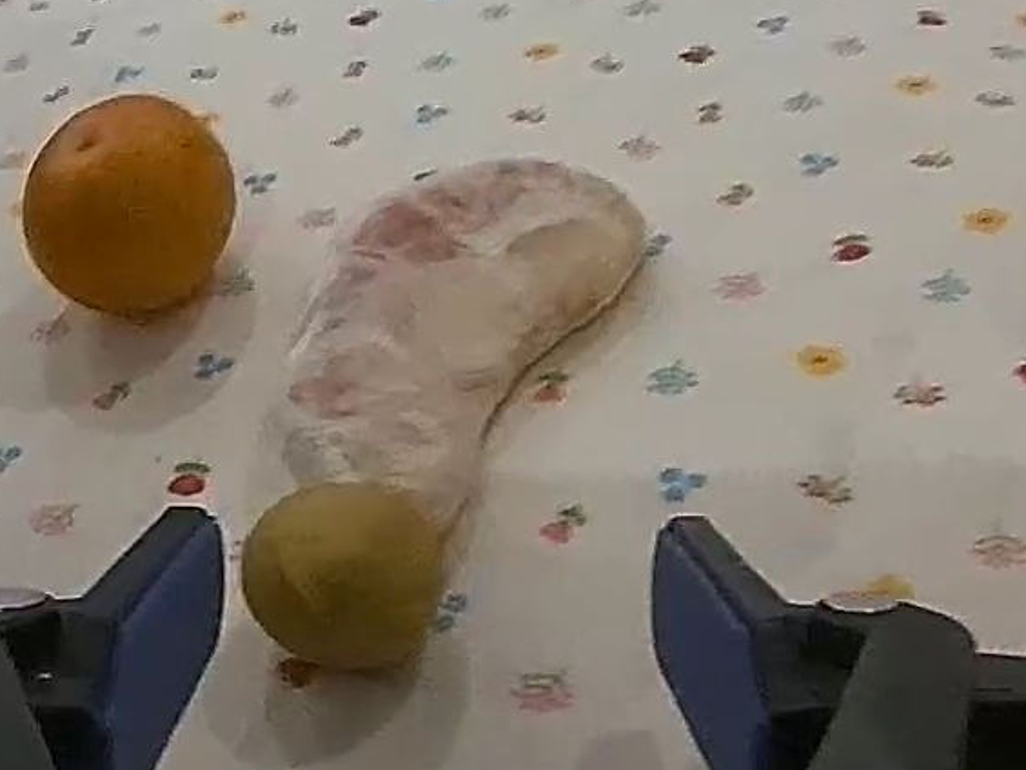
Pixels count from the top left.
<question>If your eyes travel down the frame, which of the yellow-green fruit at column 338, row 560 or the small orange fruit at column 126, row 200 is the final one they meet?
A: the yellow-green fruit
B: the small orange fruit</question>
<answer>A</answer>
<question>Would the yellow-green fruit at column 338, row 560 be cut away before the middle if you cropped the photo bit by bit from its left side?
A: no
B: yes</question>
<answer>B</answer>
<question>Suppose someone at the camera is told the small orange fruit at column 126, row 200 is leftward of the yellow-green fruit at column 338, row 560. Were they told the truth?
A: yes
B: no</question>
<answer>A</answer>
